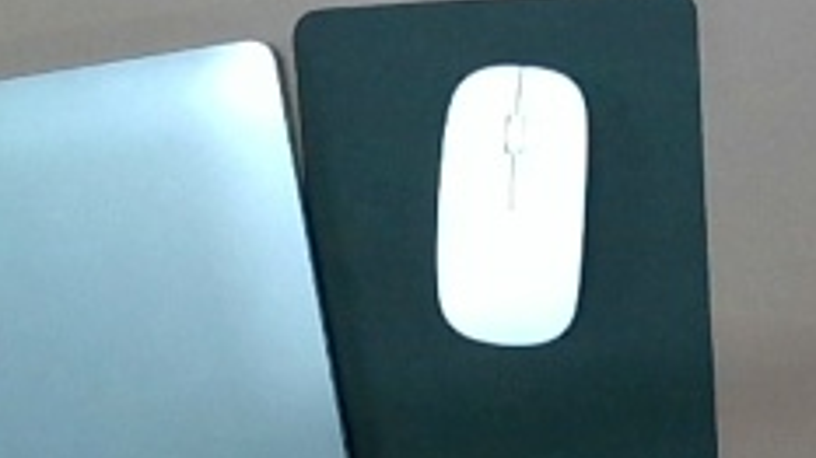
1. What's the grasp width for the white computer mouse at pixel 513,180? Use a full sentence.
The white computer mouse at pixel 513,180 is roughly 57 mm across.
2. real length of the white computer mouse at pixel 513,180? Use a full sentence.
The maximum extent of the white computer mouse at pixel 513,180 is roughly 112 mm.
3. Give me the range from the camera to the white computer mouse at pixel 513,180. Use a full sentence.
Measured from the camera, the white computer mouse at pixel 513,180 is 539 mm away.
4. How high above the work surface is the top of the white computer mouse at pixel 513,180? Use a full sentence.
The top of the white computer mouse at pixel 513,180 is 16 mm above the work surface.
